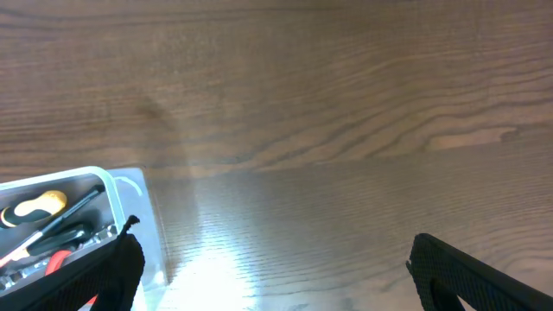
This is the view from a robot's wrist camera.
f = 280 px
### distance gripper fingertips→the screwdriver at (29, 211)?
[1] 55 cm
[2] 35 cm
2

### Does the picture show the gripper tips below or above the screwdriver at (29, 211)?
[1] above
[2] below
2

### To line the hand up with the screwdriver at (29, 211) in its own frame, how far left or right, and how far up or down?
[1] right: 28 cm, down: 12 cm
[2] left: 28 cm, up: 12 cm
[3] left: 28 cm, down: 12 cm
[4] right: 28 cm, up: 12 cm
3

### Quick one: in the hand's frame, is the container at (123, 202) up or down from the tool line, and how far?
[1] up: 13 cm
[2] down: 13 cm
2

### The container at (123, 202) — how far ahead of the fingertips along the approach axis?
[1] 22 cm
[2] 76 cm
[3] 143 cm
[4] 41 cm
1

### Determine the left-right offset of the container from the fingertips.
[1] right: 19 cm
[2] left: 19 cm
2

